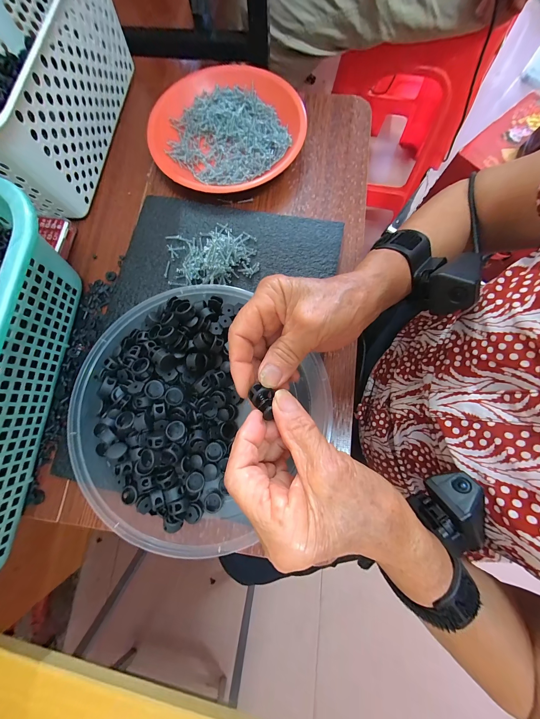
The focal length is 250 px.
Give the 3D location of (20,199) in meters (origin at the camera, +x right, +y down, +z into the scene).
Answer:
(-0.206, -0.133, 0.204)

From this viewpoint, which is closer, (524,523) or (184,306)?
(524,523)

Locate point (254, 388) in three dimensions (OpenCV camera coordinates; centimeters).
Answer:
(-1.1, 2.0, 17.5)

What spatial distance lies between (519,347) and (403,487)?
7.54 inches

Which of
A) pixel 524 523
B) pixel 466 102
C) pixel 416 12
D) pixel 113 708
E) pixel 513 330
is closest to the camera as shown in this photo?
pixel 524 523

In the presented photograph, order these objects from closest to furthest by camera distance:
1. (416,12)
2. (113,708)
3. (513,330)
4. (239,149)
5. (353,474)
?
(353,474) → (513,330) → (113,708) → (239,149) → (416,12)

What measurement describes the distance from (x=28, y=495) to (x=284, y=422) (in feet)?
0.94

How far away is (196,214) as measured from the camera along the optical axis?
0.30 metres

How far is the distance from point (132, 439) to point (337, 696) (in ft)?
3.83

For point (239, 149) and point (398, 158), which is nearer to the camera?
point (239, 149)

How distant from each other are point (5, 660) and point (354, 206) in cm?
58.9

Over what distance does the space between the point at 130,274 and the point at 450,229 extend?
33.5 centimetres

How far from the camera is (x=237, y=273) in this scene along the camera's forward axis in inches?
11.26

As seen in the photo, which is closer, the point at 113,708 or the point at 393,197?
the point at 113,708

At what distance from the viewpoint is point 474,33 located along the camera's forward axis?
437 mm

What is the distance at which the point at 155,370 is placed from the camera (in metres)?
0.23

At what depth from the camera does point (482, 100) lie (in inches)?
41.13

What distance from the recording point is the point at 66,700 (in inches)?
8.56

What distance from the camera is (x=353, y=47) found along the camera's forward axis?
1.558ft

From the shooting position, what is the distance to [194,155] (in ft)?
1.06

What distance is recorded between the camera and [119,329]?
0.811 feet

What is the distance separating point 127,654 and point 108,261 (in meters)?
0.98

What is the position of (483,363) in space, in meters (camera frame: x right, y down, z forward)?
(0.176, 0.004, 0.202)
